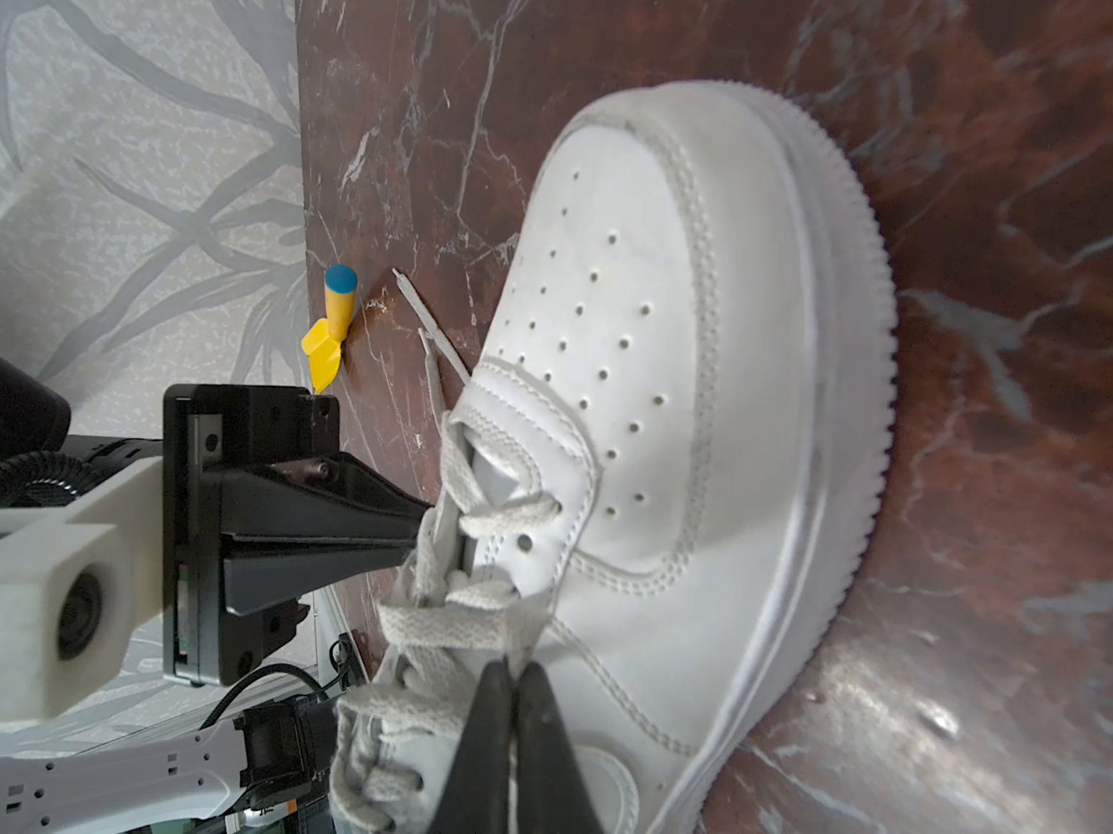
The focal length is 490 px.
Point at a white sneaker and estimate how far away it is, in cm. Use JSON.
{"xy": [667, 437], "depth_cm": 10.1}
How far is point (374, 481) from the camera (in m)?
0.205
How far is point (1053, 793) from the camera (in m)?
0.093
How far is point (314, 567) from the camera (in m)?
0.167
